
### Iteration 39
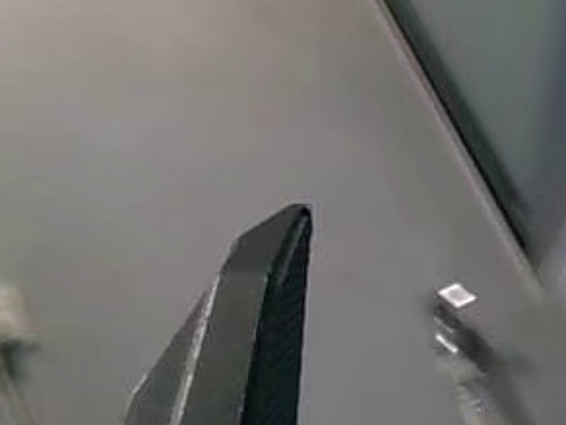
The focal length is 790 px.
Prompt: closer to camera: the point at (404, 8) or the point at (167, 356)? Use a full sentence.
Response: Between the point at (404, 8) and the point at (167, 356), the one more in the foreground is the point at (167, 356).

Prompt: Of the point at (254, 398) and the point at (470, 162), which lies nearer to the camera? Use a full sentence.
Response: Between the point at (470, 162) and the point at (254, 398), the nearer to the camera turns out to be the point at (254, 398).


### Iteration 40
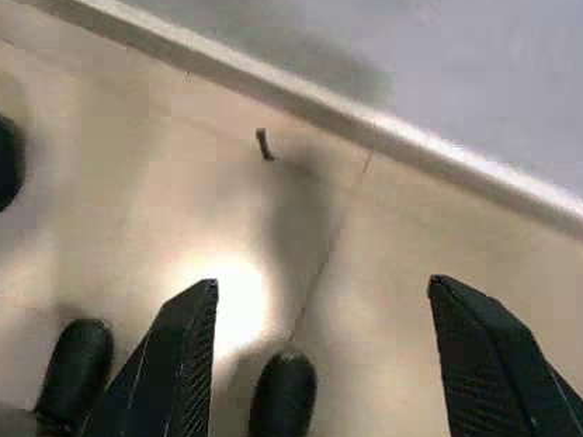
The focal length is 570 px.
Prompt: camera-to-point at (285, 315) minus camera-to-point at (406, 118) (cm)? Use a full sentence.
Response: In this image, the point at (285, 315) is behind the point at (406, 118) by roughly 11.3 centimeters.

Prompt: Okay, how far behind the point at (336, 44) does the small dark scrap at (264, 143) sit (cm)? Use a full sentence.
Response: The extra depth of the small dark scrap at (264, 143) over the point at (336, 44) is 22.4 centimeters.

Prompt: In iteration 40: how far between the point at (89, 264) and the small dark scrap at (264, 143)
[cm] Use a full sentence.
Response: The distance separating the point at (89, 264) and the small dark scrap at (264, 143) is roughly 25.8 centimeters.

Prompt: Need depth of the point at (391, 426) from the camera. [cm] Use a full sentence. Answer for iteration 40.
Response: The scene depth at the point at (391, 426) is 68.5 centimeters.

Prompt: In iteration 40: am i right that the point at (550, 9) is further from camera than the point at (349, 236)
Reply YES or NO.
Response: NO

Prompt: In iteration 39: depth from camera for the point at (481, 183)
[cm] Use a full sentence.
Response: Along the camera's viewing axis, the point at (481, 183) is 96.0 centimeters out.

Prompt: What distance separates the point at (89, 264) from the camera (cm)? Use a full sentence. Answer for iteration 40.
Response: The z-distance from the camera to the point at (89, 264) is 67.6 centimeters.

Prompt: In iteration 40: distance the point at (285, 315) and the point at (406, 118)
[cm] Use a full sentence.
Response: The Euclidean distance from the point at (285, 315) to the point at (406, 118) measures 27.2 centimeters.

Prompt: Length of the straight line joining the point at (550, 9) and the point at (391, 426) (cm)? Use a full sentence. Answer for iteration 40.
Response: The segment joining the point at (550, 9) and the point at (391, 426) has a length of 51.9 centimeters.

